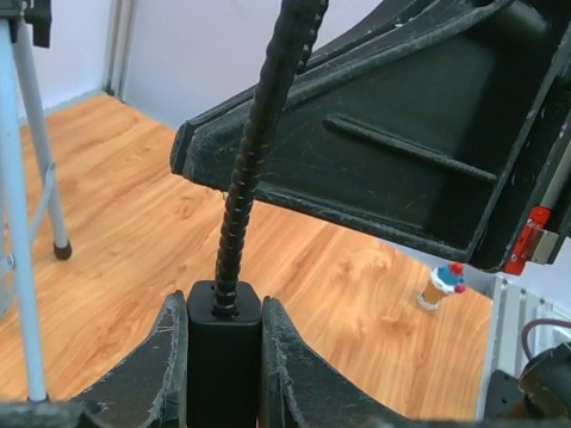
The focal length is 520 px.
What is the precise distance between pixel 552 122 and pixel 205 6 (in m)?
0.76

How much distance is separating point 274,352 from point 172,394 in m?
0.03

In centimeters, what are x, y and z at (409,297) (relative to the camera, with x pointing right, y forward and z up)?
(16.5, 71.0, -11.4)

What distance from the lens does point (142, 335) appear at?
0.51 metres

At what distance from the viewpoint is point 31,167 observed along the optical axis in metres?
0.66

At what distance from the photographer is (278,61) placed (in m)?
0.08

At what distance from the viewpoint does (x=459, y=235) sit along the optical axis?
0.14m

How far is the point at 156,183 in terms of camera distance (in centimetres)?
72.4

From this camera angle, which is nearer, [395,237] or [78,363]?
[395,237]

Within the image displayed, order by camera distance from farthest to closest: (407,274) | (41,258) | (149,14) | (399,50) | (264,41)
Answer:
(149,14) → (264,41) → (407,274) → (41,258) → (399,50)

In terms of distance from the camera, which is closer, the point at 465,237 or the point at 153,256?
the point at 465,237

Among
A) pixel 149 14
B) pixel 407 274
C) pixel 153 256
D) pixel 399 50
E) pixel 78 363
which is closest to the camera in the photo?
pixel 399 50

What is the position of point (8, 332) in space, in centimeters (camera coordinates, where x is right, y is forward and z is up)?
(-26.4, 46.1, -11.2)

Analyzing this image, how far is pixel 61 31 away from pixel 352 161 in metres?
0.76

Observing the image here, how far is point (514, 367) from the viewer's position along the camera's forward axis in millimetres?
667

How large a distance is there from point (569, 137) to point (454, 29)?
0.04 meters

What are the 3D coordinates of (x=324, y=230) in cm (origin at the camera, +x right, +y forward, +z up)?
(5.6, 76.8, -2.6)

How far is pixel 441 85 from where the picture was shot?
138mm

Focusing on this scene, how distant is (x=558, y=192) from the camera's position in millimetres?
143

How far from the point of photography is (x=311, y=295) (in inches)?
25.47

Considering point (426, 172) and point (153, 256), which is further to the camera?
point (153, 256)

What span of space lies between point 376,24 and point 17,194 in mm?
274

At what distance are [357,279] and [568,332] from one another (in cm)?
31.9
